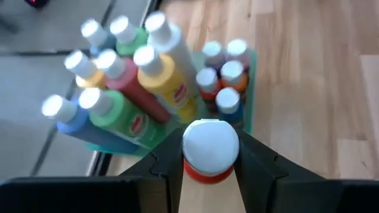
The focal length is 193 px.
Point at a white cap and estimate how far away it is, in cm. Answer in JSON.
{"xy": [211, 145], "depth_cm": 9.1}
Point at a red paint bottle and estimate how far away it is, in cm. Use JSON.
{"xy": [208, 171], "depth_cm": 8.9}
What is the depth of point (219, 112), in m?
0.25
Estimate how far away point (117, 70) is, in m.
0.23
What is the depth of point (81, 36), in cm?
200.7
